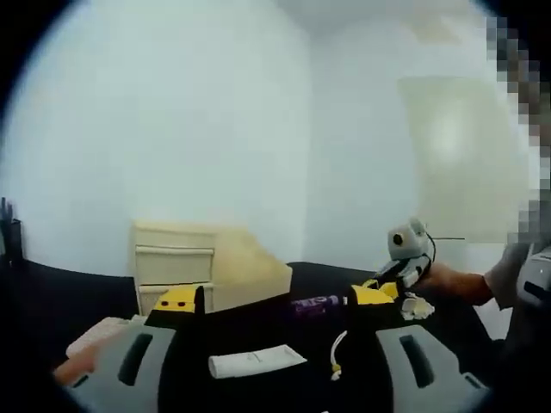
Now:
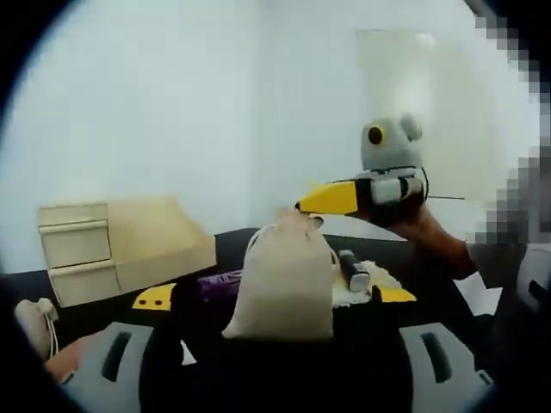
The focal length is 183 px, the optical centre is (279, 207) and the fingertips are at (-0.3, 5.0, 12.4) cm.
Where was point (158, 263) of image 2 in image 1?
[249, 288]
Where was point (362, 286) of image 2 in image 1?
[410, 307]
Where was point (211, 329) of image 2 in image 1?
[311, 341]
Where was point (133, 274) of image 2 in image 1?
[224, 296]
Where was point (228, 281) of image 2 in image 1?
[314, 305]
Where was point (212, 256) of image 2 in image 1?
[288, 285]
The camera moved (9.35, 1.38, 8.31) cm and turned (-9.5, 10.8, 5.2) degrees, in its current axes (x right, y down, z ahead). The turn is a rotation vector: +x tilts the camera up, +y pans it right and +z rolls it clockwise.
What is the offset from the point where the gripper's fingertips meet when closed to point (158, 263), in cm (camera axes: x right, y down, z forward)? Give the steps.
Match in image 1: (249, 288)
Lens distortion: too large to triangulate
Depth ~ 24.6 cm
Right of the camera ~ -20.1 cm
Down from the camera ~ 9.4 cm
Offset = (right, down, depth) - fingertips = (-20.1, 9.4, 24.6) - (-0.3, 5.0, 12.4) = (-19.8, 4.4, 12.2) cm
Between the fingers? no
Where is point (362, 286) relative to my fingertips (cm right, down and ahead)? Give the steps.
Match in image 1: (410, 307)
Lens distortion: too large to triangulate
Depth ~ 20.9 cm
Right of the camera ~ 11.1 cm
Down from the camera ~ 10.5 cm
Offset = (right, down, depth) - fingertips = (11.1, 10.5, 20.9) - (-0.3, 5.0, 12.4) = (11.4, 5.5, 8.5) cm
Between the fingers? no
